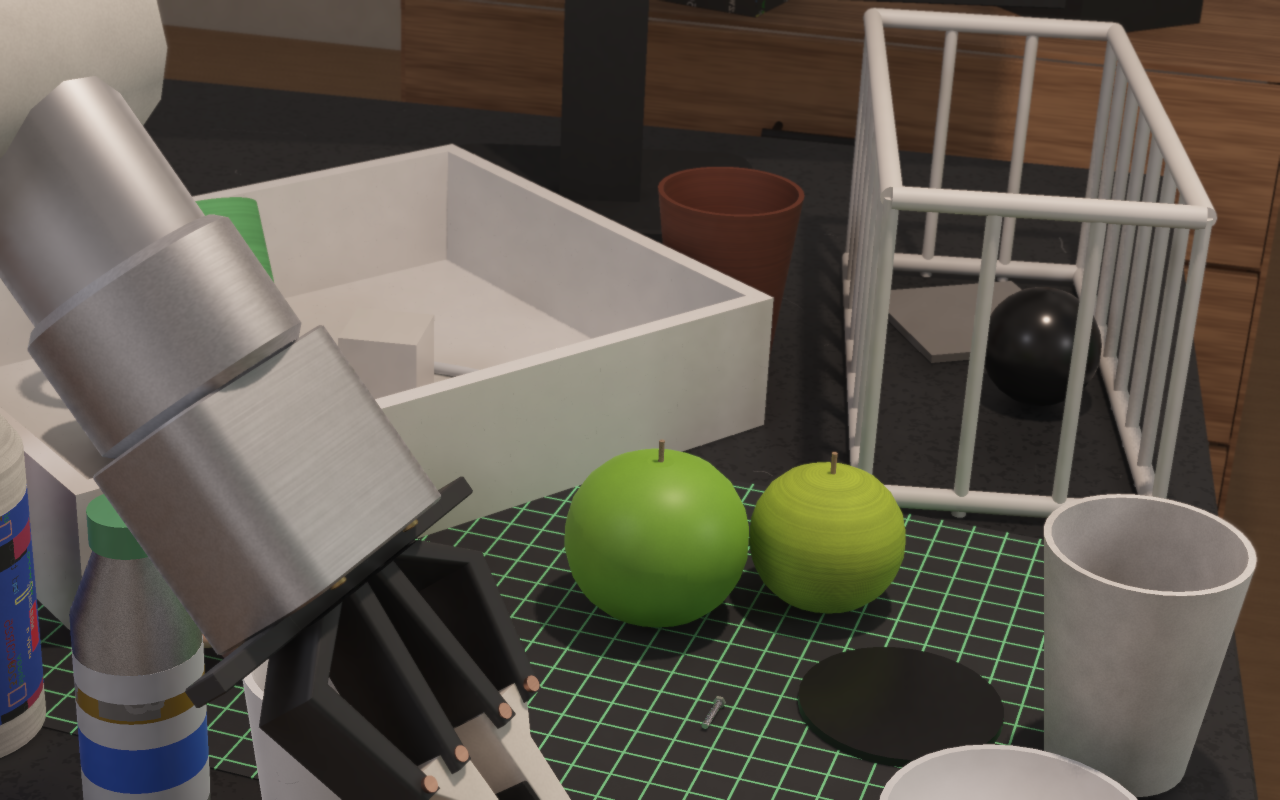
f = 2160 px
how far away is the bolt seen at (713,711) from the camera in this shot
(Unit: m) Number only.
0.916
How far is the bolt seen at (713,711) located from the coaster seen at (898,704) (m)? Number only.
0.080
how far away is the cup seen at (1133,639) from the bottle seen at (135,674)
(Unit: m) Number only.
0.378
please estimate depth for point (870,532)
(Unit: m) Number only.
0.966
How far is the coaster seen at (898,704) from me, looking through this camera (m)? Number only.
0.926
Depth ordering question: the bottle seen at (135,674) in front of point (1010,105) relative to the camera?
yes
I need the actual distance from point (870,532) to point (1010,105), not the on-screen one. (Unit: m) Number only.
0.982
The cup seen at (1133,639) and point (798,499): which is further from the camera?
point (798,499)
